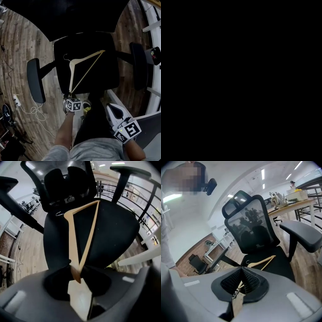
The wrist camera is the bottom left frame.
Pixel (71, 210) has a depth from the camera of 216 mm.
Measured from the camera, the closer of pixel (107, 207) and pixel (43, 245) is pixel (107, 207).
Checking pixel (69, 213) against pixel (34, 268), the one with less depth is pixel (69, 213).
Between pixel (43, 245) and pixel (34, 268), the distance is 418 mm.
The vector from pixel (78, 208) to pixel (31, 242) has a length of 1232 mm.
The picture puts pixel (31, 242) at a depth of 755 mm.
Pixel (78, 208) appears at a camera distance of 217 mm.
